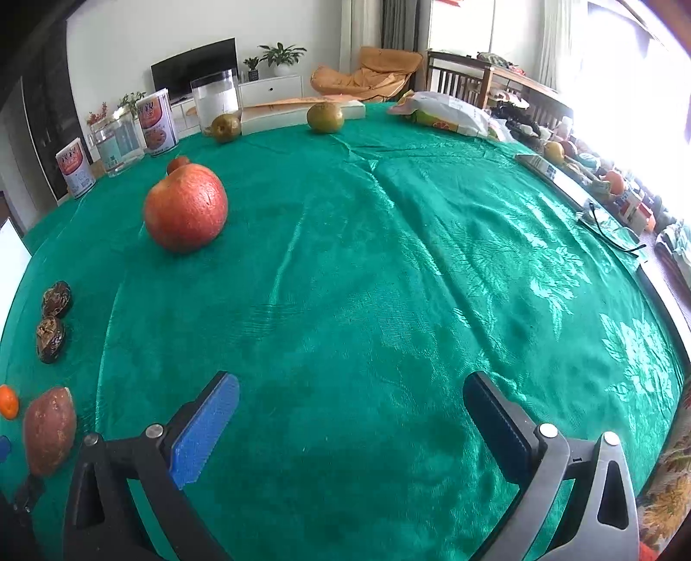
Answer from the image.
Prompt: In three-dimensional space, how far apart are pixel <193, 392> and pixel <379, 425>? Use a full sentence.
Response: Measured point to point, pixel <193, 392> and pixel <379, 425> are 3.7 inches apart.

Prompt: Say which is more distant from the camera: pixel <217, 303> or pixel <429, 502>. Use a full sentence.
Response: In this photo, of pixel <217, 303> and pixel <429, 502>, the more distant one is pixel <217, 303>.

Prompt: Report the depth value at pixel <193, 392>. Use a full sentence.
Response: The distance from the camera to pixel <193, 392> is 4.5 inches.

Prompt: Tell me if pixel <520, 336> is farther away than pixel <399, 514>.
Response: Yes.

Prompt: Pixel <429, 502> to pixel <399, 514>, how far? Use a full sentence.
Response: The actual distance between pixel <429, 502> and pixel <399, 514> is close to 0.6 inches.

Prompt: depth from camera for pixel <379, 425>
Use a full sentence.
Response: Pixel <379, 425> sits 4.3 inches from the camera.

Prompt: What's the depth to pixel <426, 506>? Use a full sentence.
Response: Measured from the camera, pixel <426, 506> is 3.3 inches away.

